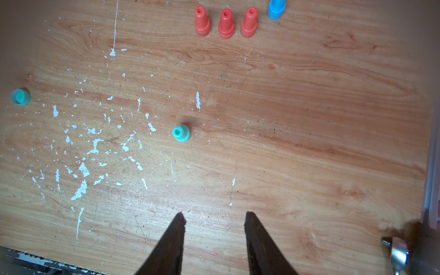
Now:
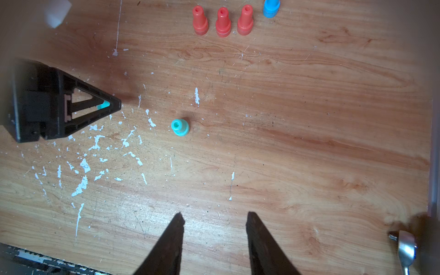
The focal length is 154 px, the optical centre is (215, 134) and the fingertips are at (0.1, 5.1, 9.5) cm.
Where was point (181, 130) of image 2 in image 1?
[182, 136]
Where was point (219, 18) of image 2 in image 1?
[222, 20]
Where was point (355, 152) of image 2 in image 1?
[355, 160]
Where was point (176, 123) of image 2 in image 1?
[178, 130]
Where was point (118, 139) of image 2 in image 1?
[117, 143]
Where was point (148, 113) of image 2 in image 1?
[147, 117]
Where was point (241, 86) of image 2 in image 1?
[243, 91]
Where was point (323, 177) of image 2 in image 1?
[323, 184]
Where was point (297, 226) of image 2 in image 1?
[295, 231]
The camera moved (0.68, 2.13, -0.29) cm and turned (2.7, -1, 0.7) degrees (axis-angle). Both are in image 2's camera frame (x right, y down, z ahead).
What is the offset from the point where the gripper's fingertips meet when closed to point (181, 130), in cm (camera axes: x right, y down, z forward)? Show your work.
Same point in image 1: (182, 136)
Lens distortion: small
With the camera's turn undone = (182, 136) rotated by (-2.7, 1, -0.7) degrees = (185, 144)
Shift in y = 144 - 130 = 14 px
Pixels from centre = 144 - 134 = 10 px
Depth = (focal length * move down - pixels from centre * move ahead) / shift = (154 * 2.13 - 10 * (-0.29)) / 14 = (328.02 - (-2.9)) / 14 = 330.92 / 14 = 23.6 cm
Right of the camera = (x - centre x) * depth / focal length = (181 - 215) * 23.6 / 154 = -5.2 cm
Down from the camera = (y - centre y) * depth / focal length = (130 - 134) * 23.6 / 154 = -0.6 cm
Offset = (right, down, depth) - fingertips = (-5.2, -0.6, 23.6) - (0.1, 5.1, 9.5) = (-5.3, -5.7, 14.1) cm
Between the fingers? no
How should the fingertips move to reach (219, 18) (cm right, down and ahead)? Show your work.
Same point in image 1: (222, 20)
Lens distortion: small, but non-square pixels can throw off triangulation
Depth: about 24.7 cm
Right of the camera: about 0.7 cm
Down from the camera: about -17.2 cm
Offset = (right, down, depth) - fingertips = (0.7, -17.2, 24.7) - (0.1, 5.1, 9.5) = (0.6, -22.3, 15.2) cm
Between the fingers? no
